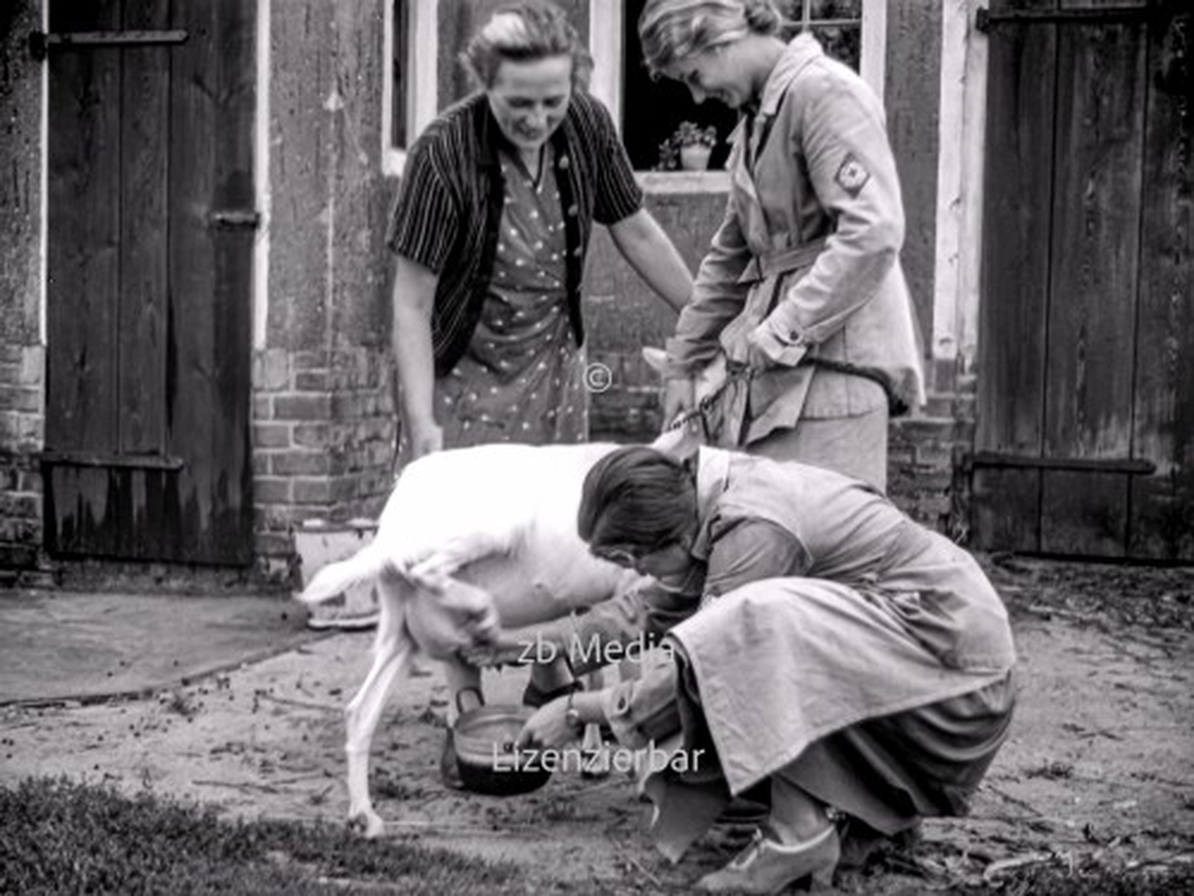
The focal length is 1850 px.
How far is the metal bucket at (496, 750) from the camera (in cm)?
407.0
